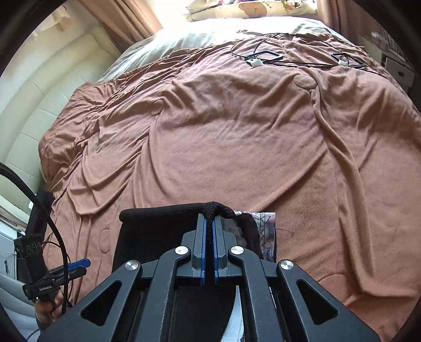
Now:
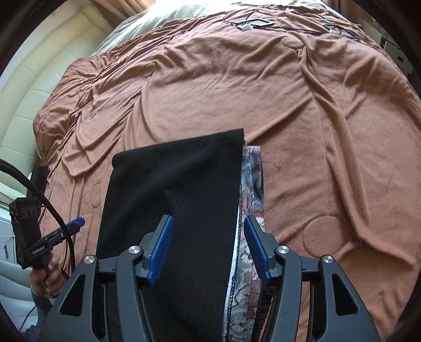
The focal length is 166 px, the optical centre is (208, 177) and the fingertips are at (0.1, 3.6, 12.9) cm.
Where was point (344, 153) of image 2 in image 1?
[355, 210]
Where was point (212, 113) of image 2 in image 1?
[226, 168]
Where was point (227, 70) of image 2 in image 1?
[240, 116]
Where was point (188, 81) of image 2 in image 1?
[199, 126]
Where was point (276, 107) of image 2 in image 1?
[292, 164]
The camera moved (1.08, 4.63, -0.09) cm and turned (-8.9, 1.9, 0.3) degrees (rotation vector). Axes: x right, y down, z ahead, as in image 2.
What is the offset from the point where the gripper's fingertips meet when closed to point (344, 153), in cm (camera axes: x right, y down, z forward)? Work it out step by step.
In image 1: (355, 210)
Lens distortion: too large to triangulate
Depth ≈ 14.5 cm
Right of the camera ≈ 16.0 cm
Down from the camera ≈ -2.9 cm
From the fingertips = (right, down, depth) - fingertips = (16.0, -2.9, 14.5) - (0.1, 3.6, 12.9) = (15.9, -6.5, 1.6) cm
Between the fingers? no
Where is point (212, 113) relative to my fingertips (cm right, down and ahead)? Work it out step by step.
In image 1: (226, 168)
Lens distortion: too large to triangulate
Depth ≈ 23.1 cm
Right of the camera ≈ 0.5 cm
Down from the camera ≈ -9.5 cm
From the fingertips = (right, down, depth) - fingertips = (0.5, -9.5, 23.1) - (0.1, 3.6, 12.9) = (0.4, -13.1, 10.2) cm
Between the fingers? no
